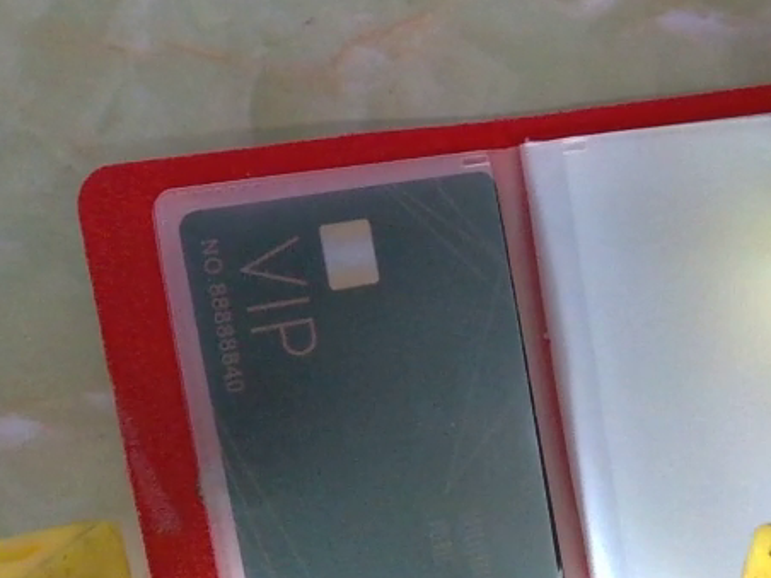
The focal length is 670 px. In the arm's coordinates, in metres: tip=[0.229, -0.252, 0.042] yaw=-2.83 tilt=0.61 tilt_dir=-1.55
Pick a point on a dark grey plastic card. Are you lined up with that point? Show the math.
Dark grey plastic card: pixel (355, 314)
Going straight down, the gripper lands at: (412, 488)
Gap right in the picture ~ -0.009 m
Gap up in the picture ~ 0.029 m
Picture right, in the arm's axes = (cos(yaw), sin(yaw)) = (cos(-2.83), sin(-2.83)) = (-0.952, -0.307)
Picture up, in the arm's axes = (-sin(yaw), cos(yaw)) = (0.307, -0.952)
Move = gap right * picture right + gap up * picture up = -0.009 * (-0.952, -0.307) + 0.029 * (0.307, -0.952) = (0.017, -0.025) m
New position = tip + move = (0.229, -0.252) + (0.017, -0.025) = (0.246, -0.277) m
Length of the move = sqrt(0.017**2 + (-0.025)**2) = 0.030 m
Lined up (within 0.02 m)? 0.030 >= 0.02, so no
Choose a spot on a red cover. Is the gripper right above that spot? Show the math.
Red cover: pixel (121, 191)
Going straight down, the gripper lands at: (412, 488)
Gap right in the picture ~ -0.049 m
Gap up in the picture ~ 0.048 m
Picture right, in the arm's axes = (cos(yaw), sin(yaw)) = (cos(-2.83), sin(-2.83)) = (-0.952, -0.307)
Picture up, in the arm's axes = (-sin(yaw), cos(yaw)) = (0.307, -0.952)
Move = gap right * picture right + gap up * picture up = -0.049 * (-0.952, -0.307) + 0.048 * (0.307, -0.952) = (0.061, -0.031) m
New position = tip + move = (0.229, -0.252) + (0.061, -0.031) = (0.290, -0.283) m
Length of the move = sqrt(0.061**2 + (-0.031)**2) = 0.068 m
Lined up (within 0.02 m)? 0.068 >= 0.02, so no
